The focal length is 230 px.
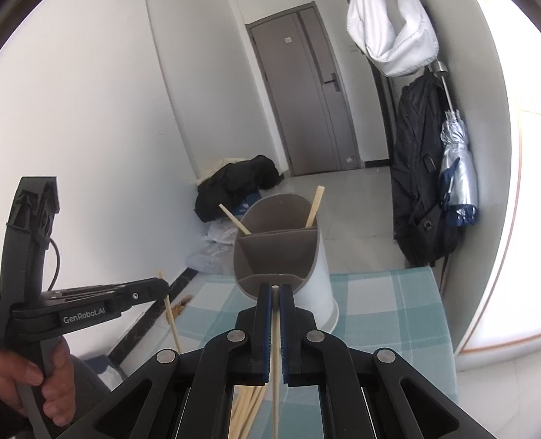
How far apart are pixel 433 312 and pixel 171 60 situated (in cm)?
178.8

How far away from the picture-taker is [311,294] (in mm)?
230

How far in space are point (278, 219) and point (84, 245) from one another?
0.93m

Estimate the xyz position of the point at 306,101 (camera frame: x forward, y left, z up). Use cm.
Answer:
(223.9, -38.4, 129.5)

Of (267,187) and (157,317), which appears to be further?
(267,187)

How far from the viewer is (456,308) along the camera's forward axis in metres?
0.41

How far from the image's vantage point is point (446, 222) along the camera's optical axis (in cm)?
36.3

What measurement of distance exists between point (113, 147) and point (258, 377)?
1.19m

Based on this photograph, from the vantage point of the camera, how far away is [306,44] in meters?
1.89

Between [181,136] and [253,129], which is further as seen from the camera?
[253,129]

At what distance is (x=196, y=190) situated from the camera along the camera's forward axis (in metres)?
1.39

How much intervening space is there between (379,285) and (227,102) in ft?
6.27

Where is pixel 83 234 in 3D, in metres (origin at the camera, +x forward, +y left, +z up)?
(0.742, 0.809, -0.051)

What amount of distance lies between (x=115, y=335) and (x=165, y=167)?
0.93m

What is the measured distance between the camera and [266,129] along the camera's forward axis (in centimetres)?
241.5

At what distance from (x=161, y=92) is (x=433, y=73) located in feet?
4.50

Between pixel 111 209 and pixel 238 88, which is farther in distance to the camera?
pixel 238 88

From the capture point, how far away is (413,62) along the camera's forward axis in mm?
301

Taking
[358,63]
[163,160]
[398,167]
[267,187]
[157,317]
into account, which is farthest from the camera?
[358,63]

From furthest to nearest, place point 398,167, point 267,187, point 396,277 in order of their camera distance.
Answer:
1. point 267,187
2. point 398,167
3. point 396,277

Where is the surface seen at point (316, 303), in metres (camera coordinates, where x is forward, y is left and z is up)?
(0.240, -0.052, -0.094)

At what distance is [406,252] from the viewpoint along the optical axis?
51.5 cm

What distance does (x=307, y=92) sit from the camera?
2176 mm
